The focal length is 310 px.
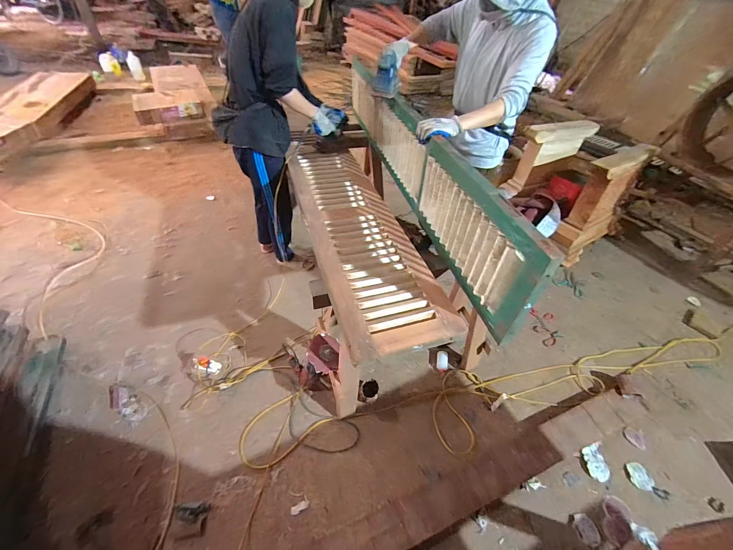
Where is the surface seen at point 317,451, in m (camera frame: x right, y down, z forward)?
(-0.204, 0.731, 1.300)

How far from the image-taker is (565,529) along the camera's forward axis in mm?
1185

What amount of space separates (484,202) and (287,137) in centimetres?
99.1

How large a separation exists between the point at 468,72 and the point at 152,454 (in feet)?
6.57

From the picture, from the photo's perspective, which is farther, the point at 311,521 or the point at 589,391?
the point at 589,391

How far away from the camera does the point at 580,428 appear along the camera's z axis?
4.564ft

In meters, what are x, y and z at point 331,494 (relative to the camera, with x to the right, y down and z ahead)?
(-0.133, 0.838, 1.200)

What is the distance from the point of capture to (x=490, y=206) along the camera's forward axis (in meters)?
0.81

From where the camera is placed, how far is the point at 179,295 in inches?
71.08

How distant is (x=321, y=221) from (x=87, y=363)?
4.175 feet

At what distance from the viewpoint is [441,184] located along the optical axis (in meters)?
1.02

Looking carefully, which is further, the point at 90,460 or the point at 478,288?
the point at 90,460

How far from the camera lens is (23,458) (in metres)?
1.14

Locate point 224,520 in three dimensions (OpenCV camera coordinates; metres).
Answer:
(-0.508, 0.875, 1.121)

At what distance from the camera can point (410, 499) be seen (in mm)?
1193

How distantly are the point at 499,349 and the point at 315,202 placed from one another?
4.054ft

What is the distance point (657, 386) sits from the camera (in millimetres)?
1561

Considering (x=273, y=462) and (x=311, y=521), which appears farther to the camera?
(x=273, y=462)

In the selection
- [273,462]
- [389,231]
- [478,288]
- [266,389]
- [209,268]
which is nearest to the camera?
[478,288]

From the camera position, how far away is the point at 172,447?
1.27 m

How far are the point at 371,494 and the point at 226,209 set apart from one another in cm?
200.7

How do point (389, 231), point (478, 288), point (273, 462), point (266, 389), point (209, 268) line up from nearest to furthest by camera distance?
point (478, 288) < point (389, 231) < point (273, 462) < point (266, 389) < point (209, 268)

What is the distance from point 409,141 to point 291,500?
1432 millimetres
